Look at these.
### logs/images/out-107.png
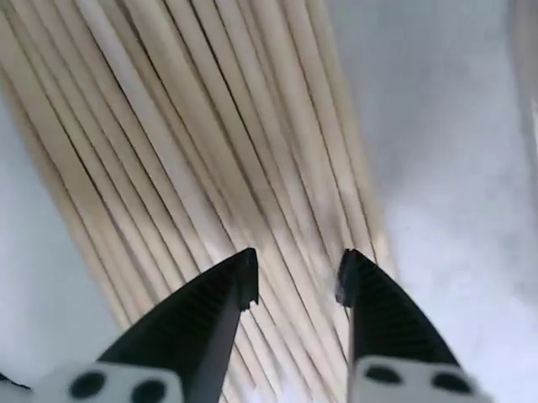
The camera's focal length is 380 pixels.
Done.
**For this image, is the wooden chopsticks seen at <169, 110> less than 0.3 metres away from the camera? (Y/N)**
Y.

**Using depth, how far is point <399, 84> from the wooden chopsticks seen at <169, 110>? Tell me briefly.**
The distance separating point <399, 84> and the wooden chopsticks seen at <169, 110> is roughly 0.080 metres.

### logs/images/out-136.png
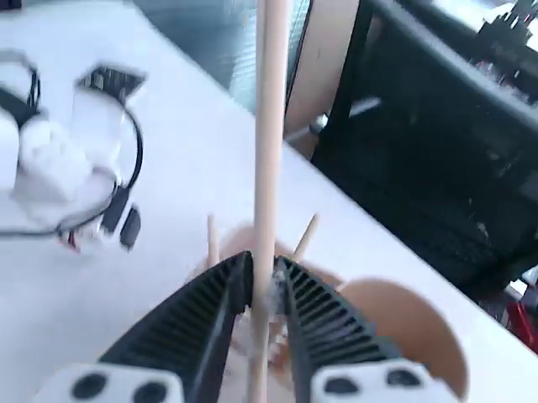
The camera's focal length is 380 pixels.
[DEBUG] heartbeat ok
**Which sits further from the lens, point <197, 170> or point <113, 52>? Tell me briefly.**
Of point <113, 52> and point <197, 170>, the more remote from the camera is point <113, 52>.

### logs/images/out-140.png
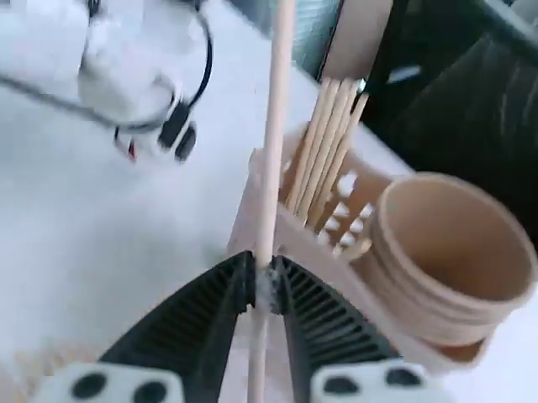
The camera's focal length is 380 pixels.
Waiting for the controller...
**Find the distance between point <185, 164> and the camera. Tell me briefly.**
In this image, the depth of point <185, 164> is roughly 0.449 metres.

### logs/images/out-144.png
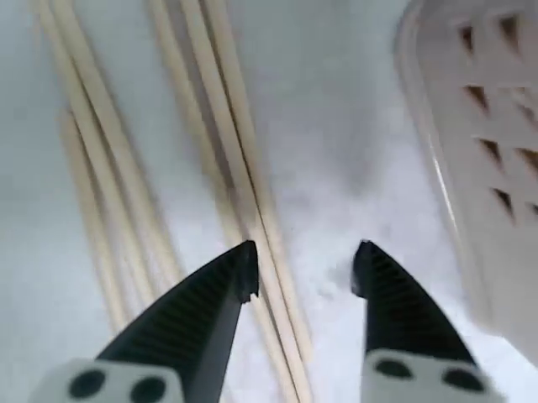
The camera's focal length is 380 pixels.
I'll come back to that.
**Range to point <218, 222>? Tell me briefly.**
The camera sees point <218, 222> at a depth of 0.169 metres.

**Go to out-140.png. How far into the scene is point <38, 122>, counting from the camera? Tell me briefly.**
Point <38, 122> sits 0.430 metres from the camera.

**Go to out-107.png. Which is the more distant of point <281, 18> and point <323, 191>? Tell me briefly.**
Of point <281, 18> and point <323, 191>, the one farther from the camera is point <323, 191>.

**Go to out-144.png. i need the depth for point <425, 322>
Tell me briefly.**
The camera is separated from point <425, 322> by 0.092 metres.

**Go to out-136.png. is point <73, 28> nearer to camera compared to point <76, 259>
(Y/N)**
N.

